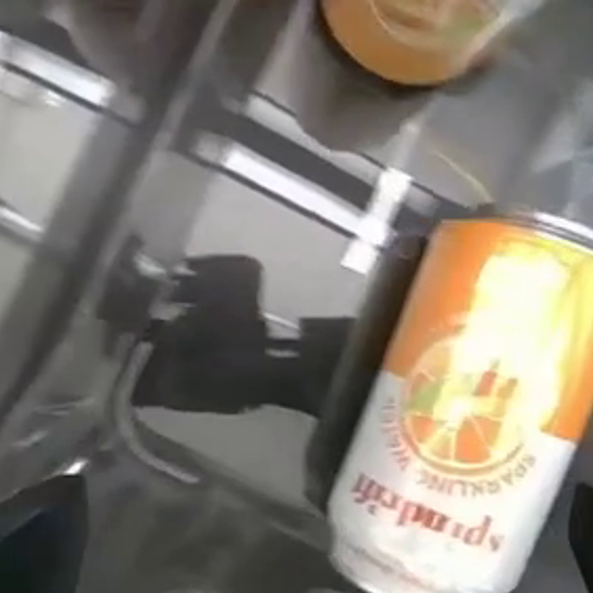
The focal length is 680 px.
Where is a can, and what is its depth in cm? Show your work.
Location: (524, 297)
Opposite edges: (381, 372), (573, 453)
Apparent span = √((573 − 381)² + (453 − 372)²) = 208 px
Physical span ≈ 6.2 cm
Depth = focal length × physical span / apparent span = 680 × 6.2 / 208 = 20.3 cm
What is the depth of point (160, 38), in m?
0.241
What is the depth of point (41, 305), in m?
0.251
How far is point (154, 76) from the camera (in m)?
0.243
